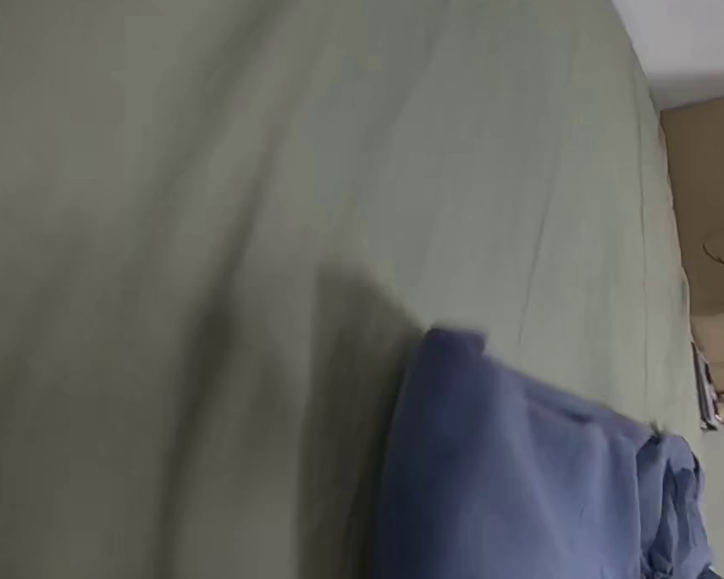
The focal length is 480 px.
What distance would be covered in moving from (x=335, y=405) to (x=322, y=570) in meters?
0.044

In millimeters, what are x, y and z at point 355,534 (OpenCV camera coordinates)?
(-5, 67, 123)

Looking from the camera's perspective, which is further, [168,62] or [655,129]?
[655,129]

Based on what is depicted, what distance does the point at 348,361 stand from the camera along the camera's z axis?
138 millimetres

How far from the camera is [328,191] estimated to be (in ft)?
0.482

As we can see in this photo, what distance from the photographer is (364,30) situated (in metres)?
0.176

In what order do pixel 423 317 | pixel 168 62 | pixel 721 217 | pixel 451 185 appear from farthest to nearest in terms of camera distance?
pixel 721 217 > pixel 451 185 > pixel 423 317 > pixel 168 62

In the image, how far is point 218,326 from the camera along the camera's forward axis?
113 millimetres

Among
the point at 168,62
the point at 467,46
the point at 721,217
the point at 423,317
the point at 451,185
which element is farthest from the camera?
the point at 721,217

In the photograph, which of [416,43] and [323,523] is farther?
[416,43]

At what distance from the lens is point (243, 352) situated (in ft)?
0.380

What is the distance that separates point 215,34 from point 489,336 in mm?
151

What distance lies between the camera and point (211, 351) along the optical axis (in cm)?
11.0

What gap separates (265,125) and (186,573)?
0.369 ft

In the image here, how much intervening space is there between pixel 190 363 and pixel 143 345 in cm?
1.2

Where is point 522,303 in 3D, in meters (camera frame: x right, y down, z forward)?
(0.076, 0.006, 0.223)

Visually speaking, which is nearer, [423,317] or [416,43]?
[423,317]

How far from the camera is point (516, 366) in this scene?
208mm

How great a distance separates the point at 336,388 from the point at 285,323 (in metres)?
0.023

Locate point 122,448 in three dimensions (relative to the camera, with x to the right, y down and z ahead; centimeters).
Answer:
(-5.0, 2.8, 8.9)

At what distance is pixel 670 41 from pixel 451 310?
3.545ft

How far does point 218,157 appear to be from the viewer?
122 mm

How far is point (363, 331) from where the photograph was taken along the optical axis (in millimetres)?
145
